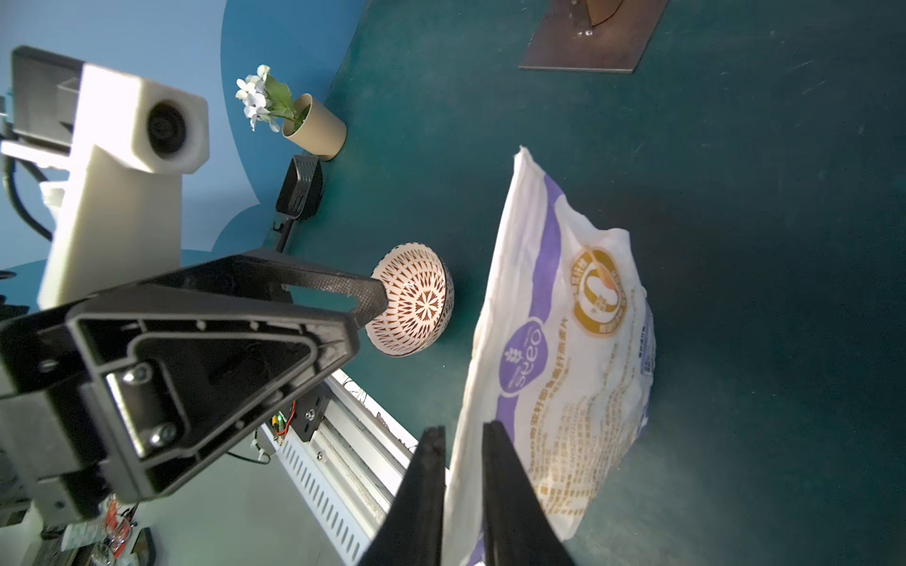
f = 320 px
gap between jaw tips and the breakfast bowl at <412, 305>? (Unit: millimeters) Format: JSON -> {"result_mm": 286}
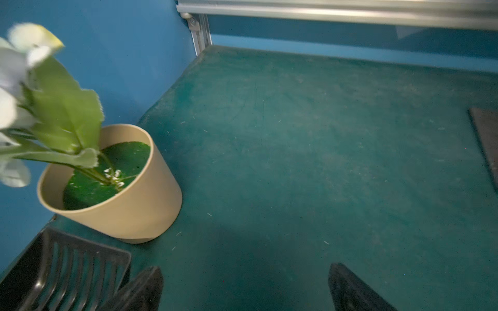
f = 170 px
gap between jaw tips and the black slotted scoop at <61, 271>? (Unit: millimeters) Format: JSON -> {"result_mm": 174}
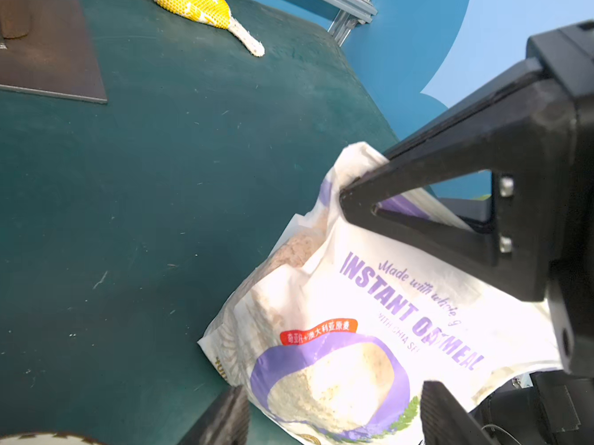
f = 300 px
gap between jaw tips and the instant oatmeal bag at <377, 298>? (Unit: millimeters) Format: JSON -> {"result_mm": 52}
